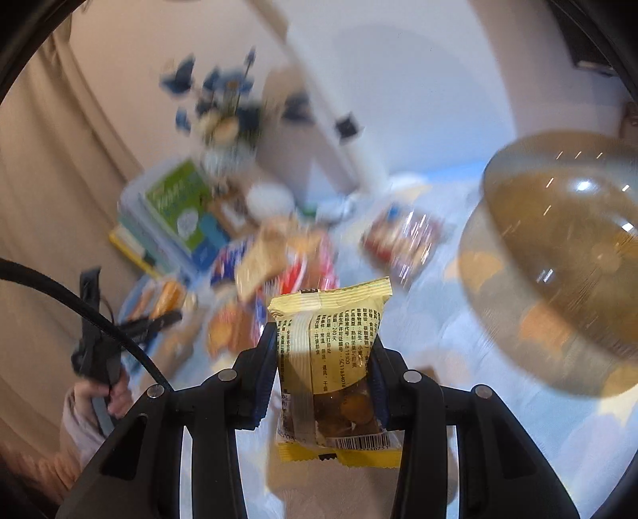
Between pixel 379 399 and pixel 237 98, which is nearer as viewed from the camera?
pixel 379 399

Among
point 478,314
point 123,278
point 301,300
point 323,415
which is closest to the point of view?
point 323,415

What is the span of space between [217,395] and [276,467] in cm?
14.0

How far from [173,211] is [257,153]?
0.24 metres

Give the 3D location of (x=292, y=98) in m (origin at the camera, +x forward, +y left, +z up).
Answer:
(0.334, 0.039, 0.279)

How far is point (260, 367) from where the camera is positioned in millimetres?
86

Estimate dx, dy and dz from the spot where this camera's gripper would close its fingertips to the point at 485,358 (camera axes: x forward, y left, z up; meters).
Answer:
(0.002, -0.117, -0.028)

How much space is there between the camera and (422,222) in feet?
0.73

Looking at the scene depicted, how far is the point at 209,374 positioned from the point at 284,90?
1.519 feet

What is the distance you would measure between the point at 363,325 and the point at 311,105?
400 mm

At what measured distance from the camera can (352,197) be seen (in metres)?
0.40

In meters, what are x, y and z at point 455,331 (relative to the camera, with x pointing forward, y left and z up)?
(0.160, -0.108, -0.049)

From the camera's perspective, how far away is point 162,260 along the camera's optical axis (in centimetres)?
56.3

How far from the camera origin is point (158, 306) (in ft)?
0.97

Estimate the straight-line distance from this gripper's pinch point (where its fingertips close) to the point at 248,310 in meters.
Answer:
0.17

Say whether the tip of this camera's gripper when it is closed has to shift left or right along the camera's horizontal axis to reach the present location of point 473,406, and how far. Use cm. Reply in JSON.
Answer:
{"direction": "right", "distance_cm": 5.2}

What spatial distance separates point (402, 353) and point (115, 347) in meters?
0.30

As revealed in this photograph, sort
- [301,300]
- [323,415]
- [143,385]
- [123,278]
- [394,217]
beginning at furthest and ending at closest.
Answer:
[123,278] > [143,385] > [394,217] > [301,300] > [323,415]

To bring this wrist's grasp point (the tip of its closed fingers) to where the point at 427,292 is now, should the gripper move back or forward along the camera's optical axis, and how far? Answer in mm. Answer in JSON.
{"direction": "forward", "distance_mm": 72}

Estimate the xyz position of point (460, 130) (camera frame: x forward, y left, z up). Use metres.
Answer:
(0.293, -0.231, 0.216)

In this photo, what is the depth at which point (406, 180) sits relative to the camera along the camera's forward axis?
0.35 m

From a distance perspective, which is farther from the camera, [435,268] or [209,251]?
[209,251]

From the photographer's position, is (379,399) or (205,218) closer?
(379,399)

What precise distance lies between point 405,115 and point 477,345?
347 millimetres

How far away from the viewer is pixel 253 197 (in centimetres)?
45.3

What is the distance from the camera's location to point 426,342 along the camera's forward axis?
0.554 ft

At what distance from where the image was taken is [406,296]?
0.21 meters
